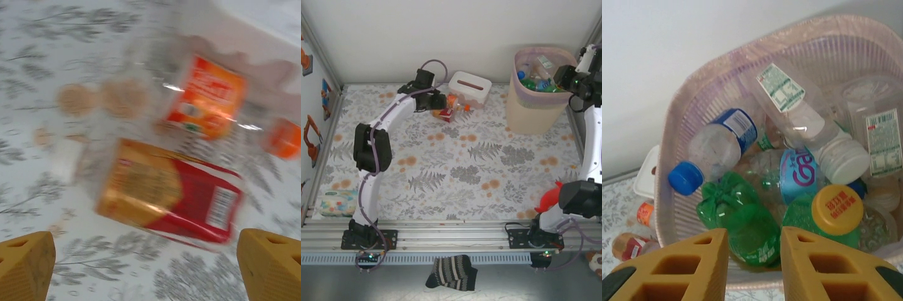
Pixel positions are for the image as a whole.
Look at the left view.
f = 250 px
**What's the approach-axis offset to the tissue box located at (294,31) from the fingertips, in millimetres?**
106

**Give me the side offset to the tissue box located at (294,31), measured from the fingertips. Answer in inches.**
4 right

